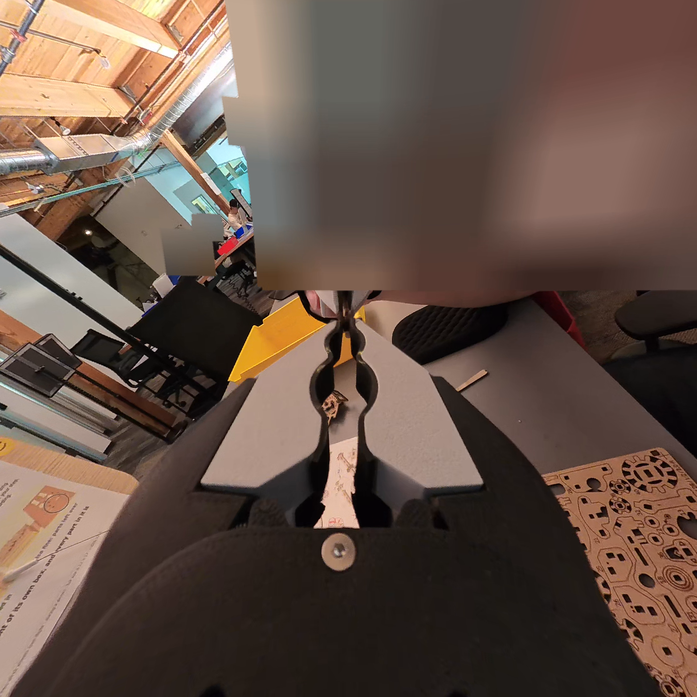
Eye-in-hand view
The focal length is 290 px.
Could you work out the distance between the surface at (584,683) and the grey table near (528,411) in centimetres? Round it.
The distance is about 33 centimeters.
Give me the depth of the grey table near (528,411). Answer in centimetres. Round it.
That's 32 centimeters.
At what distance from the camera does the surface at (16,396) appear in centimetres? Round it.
Close to 311 centimeters.
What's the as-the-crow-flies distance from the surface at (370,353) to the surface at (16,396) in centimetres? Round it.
I'd say 466 centimeters.
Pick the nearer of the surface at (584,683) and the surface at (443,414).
That's the surface at (584,683).
